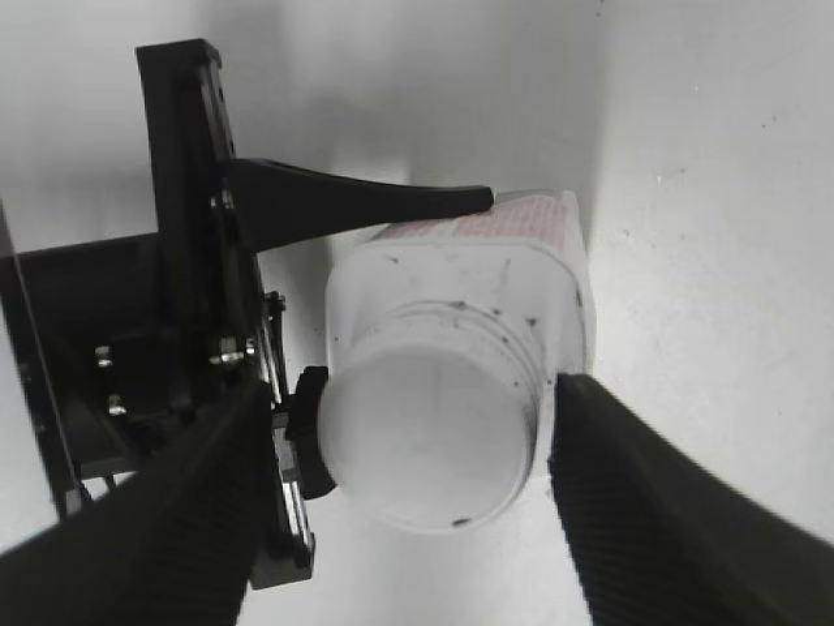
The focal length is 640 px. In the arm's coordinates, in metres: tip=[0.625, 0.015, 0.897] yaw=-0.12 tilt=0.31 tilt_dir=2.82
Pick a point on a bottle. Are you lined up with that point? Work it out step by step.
Bottle: at (459, 316)
Spot straight below the gripper: (413, 423)
Gap right in the image ≈ 0.006 m
Gap up in the image ≈ 0.018 m
Image right, in the arm's axes = (cos(yaw), sin(yaw)) = (cos(-0.12), sin(-0.12)) = (0.993, -0.120)
Image up, in the arm's axes = (-sin(yaw), cos(yaw)) = (0.120, 0.993)
Move = gap right × image right + gap up × image up = 0.006 × (0.993, -0.120) + 0.018 × (0.120, 0.993) = (0.008, 0.017) m
Target = tip + move = (0.625, 0.015) + (0.008, 0.017) = (0.633, 0.032) m
Length of the move = √(0.008² + 0.017²) = 0.019 m
Lined up (within 0.02 m)? 0.019 < 0.02, so yes
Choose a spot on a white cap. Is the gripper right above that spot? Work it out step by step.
White cap: at (426, 414)
Spot straight below the gripper: (413, 423)
Gap right in the image ≈ 0.003 m
Gap up in the image ≈ 0.004 m
Image right, in the arm's axes = (cos(yaw), sin(yaw)) = (cos(-0.12), sin(-0.12)) = (0.993, -0.120)
Image up, in the arm's axes = (-sin(yaw), cos(yaw)) = (0.120, 0.993)
Move = gap right × image right + gap up × image up = 0.003 × (0.993, -0.120) + 0.004 × (0.120, 0.993) = (0.003, 0.004) m
Target = tip + move = (0.625, 0.015) + (0.003, 0.004) = (0.628, 0.019) m
Length of the move = √(0.003² + 0.004²) = 0.005 m
Lined up (within 0.02 m)? 0.005 < 0.02, so yes
